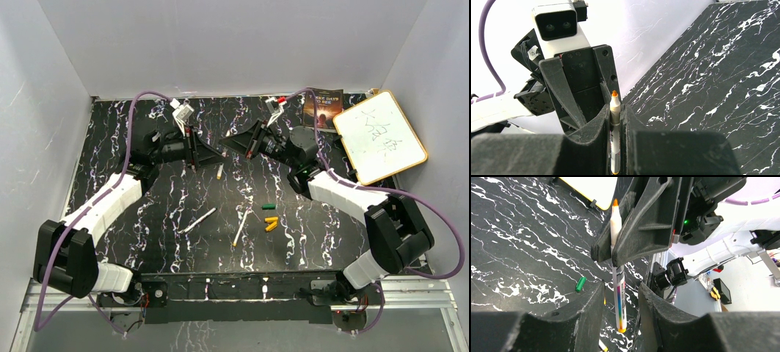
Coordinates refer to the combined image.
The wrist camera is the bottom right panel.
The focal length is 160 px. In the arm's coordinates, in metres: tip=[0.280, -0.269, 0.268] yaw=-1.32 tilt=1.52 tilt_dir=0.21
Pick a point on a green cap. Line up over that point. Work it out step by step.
Green cap: at (581, 284)
Where the gripper would land: (541, 334)
Error right in the image ≈ 0.056 m
Error up in the image ≈ 0.127 m
Image right, in the arm's axes = (cos(yaw), sin(yaw)) = (cos(-1.32), sin(-1.32)) = (0.248, -0.969)
Image up, in the arm's axes = (-sin(yaw), cos(yaw)) = (0.969, 0.248)
Move = error right × image right + error up × image up = 0.056 × (0.248, -0.969) + 0.127 × (0.969, 0.248) = (0.137, -0.023) m
Target = tip + move = (0.280, -0.269) + (0.137, -0.023) = (0.417, -0.292) m
Distance to move = √(0.137² + (-0.023)²) = 0.139 m
Lined up already (within 0.02 m)? 0.139 ≥ 0.02, so no
